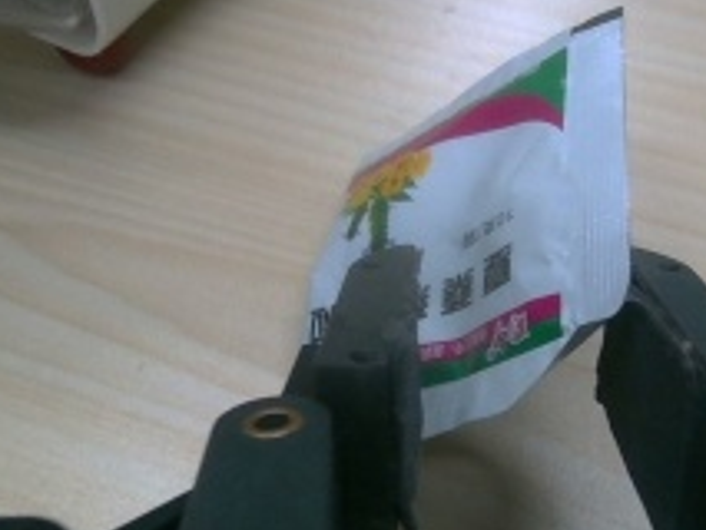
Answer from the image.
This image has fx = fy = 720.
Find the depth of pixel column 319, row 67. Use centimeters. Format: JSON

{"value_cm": 19.4}

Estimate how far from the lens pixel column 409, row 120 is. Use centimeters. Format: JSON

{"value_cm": 18.2}

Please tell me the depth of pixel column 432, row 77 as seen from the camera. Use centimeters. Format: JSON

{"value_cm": 19.3}

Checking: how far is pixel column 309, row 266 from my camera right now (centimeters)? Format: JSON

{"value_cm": 15.4}

